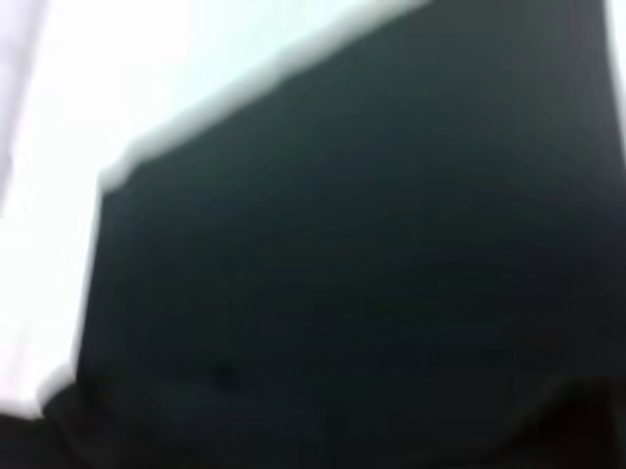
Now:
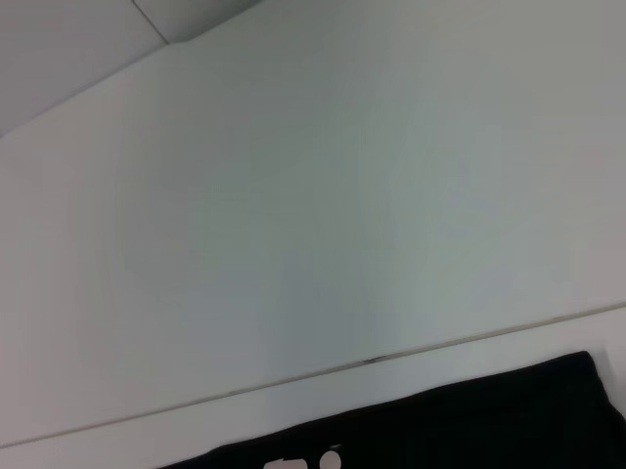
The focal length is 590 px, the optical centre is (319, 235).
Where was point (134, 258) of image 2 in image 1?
out of view
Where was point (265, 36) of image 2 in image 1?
out of view
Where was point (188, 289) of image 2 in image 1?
out of view
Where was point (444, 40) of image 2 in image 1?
out of view
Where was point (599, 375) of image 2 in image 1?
out of view
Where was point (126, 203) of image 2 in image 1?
out of view
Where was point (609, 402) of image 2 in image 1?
out of view
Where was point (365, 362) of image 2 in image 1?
out of view
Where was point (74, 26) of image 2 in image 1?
out of view
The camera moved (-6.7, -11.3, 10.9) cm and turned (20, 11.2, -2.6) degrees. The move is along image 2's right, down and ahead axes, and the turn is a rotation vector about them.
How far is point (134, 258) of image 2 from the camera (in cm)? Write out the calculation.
In image 1: out of view, so can't triangulate
Depth: about 60.8 cm
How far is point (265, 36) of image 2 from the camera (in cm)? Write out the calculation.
In image 1: out of view, so can't triangulate
Depth: about 73.6 cm
